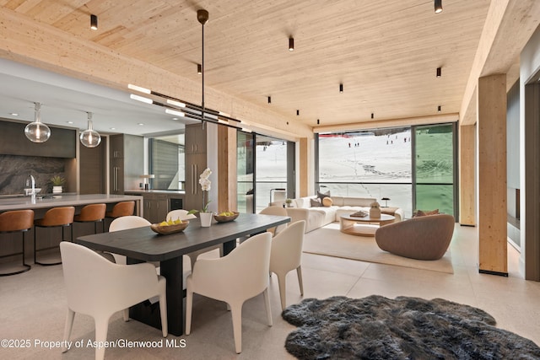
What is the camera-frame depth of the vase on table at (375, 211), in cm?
593.8
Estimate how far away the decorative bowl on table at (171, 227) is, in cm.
260.5
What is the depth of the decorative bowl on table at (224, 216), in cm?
329.4
